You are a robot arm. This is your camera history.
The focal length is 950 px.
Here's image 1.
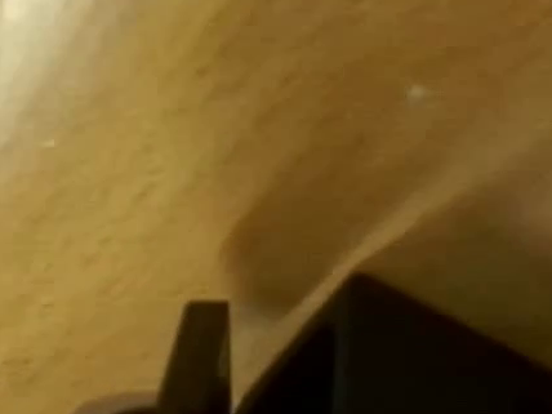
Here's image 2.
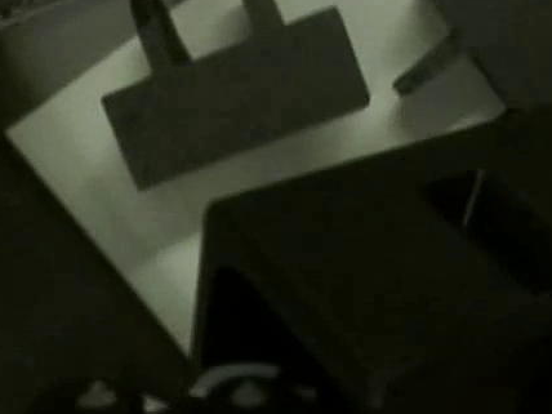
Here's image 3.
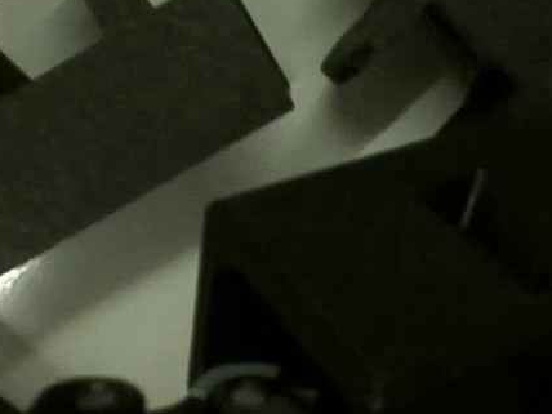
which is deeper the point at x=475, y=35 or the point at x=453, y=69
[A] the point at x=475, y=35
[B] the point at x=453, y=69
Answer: [B] the point at x=453, y=69
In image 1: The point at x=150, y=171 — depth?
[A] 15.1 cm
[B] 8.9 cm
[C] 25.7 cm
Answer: [A] 15.1 cm
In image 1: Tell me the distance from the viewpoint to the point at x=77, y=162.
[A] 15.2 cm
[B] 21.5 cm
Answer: [A] 15.2 cm
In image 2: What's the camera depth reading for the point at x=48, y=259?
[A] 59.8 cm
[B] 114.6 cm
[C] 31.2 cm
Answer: [C] 31.2 cm
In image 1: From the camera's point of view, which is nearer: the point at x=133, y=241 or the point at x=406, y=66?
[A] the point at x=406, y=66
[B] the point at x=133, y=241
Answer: [A] the point at x=406, y=66
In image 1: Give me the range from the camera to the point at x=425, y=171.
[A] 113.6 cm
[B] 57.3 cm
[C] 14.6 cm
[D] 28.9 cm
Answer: [C] 14.6 cm
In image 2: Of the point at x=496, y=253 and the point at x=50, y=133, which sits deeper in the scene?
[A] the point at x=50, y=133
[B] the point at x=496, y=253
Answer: [A] the point at x=50, y=133
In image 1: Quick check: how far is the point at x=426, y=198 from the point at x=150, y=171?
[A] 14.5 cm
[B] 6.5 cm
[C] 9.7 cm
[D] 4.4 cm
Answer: [D] 4.4 cm
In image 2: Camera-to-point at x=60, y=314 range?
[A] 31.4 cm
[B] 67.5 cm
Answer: [A] 31.4 cm
